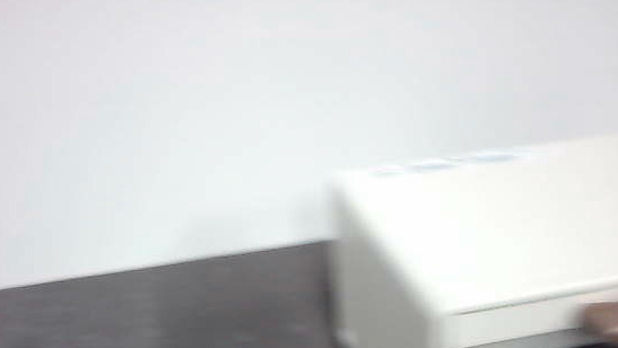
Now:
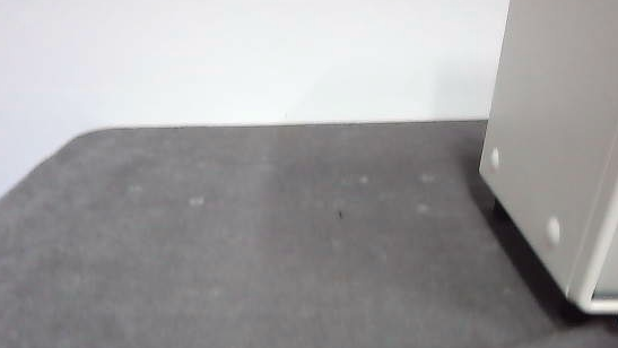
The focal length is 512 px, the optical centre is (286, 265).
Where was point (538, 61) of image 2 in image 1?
[361, 288]
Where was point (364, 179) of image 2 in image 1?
[244, 337]
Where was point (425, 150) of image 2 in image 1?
[295, 289]
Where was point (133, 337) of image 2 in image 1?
out of view
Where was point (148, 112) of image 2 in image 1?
[24, 275]
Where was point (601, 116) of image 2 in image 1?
out of view
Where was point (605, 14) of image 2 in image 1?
[396, 299]
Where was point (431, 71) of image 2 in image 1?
[290, 205]
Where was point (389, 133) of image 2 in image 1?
[262, 268]
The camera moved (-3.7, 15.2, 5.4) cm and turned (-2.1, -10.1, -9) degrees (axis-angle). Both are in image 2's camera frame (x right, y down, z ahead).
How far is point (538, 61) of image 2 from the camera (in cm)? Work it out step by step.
In image 1: (361, 288)
Lens distortion: small
With the camera's turn undone = (361, 288) rotated by (2.1, 10.1, 9) degrees = (453, 289)
Disparity in y = 289 - 61 = 228 px
Pixels from centre = 289 - 265 = 24 px
Depth = (focal length × move down - pixels from centre × move ahead) / disparity = (512 × 15.2 - 24 × 5.4) / 228 = (7782.4 - 129.6) / 228 = 7652.8 / 228 = 33.6 cm
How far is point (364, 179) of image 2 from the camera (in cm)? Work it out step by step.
In image 1: (244, 337)
Lens distortion: small
With the camera's turn undone = (244, 337) rotated by (2.1, 10.1, 9) degrees = (325, 318)
Disparity in y = 318 - 179 = 139 px
Pixels from centre = 318 - 265 = 53 px
Depth = (focal length × move down - pixels from centre × move ahead) / disparity = (512 × 15.2 - 53 × 5.4) / 139 = (7782.4 - 286.2) / 139 = 7496.2 / 139 = 53.9 cm
